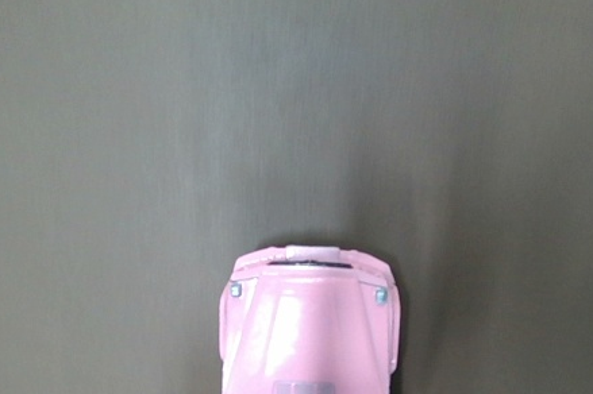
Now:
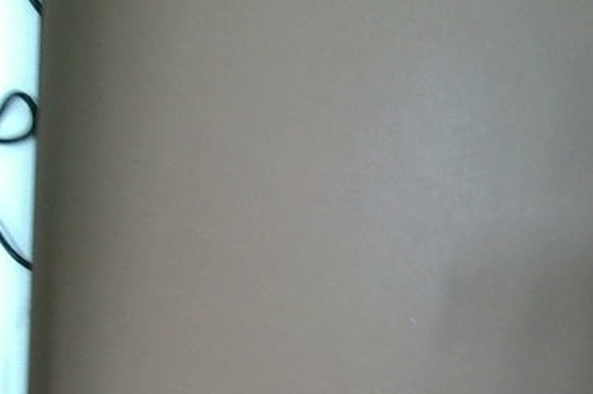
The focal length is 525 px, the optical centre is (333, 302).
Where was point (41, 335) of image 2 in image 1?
out of view
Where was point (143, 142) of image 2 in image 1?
out of view
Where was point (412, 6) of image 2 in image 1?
out of view
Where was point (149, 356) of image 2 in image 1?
out of view
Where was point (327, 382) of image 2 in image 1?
out of view
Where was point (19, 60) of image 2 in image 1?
out of view
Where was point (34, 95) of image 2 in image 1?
out of view
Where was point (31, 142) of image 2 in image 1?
out of view
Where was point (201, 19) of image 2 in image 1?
out of view
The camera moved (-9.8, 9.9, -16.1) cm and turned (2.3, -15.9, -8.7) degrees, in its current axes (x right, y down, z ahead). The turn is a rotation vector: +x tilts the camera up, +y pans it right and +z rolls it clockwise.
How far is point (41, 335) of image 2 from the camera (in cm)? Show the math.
In image 1: out of view, so can't triangulate
Depth ≈ 49.3 cm
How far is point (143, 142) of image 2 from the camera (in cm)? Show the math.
In image 1: out of view, so can't triangulate
Depth ≈ 42.3 cm
